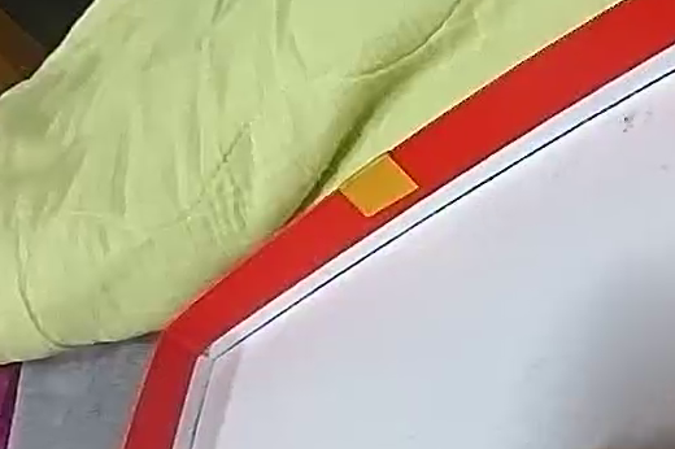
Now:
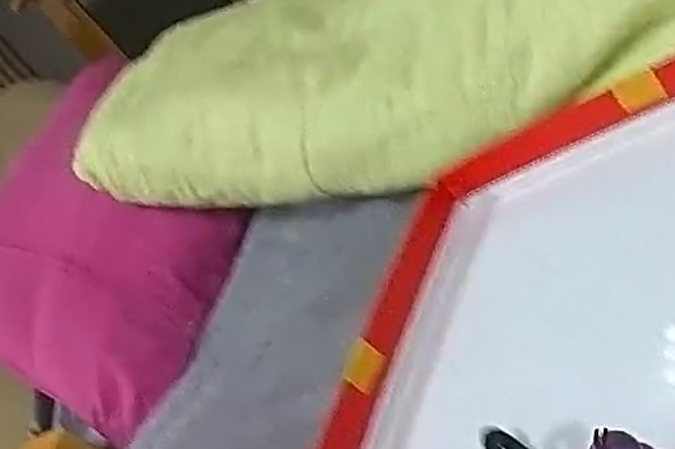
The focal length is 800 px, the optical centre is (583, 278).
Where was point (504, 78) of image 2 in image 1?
[223, 185]
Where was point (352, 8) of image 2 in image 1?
[79, 102]
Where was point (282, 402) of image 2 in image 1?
out of view
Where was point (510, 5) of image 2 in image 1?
[222, 83]
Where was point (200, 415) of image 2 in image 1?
out of view
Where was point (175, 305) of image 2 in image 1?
out of view
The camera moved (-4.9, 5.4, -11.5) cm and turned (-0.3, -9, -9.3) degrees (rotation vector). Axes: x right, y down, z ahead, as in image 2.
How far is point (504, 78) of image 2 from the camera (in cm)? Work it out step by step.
In image 1: (223, 185)
Lens distortion: too large to triangulate
Depth by eye ~ 45.2 cm
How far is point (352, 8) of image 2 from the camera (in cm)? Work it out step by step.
In image 1: (79, 102)
Lens distortion: too large to triangulate
Depth by eye ~ 58.9 cm
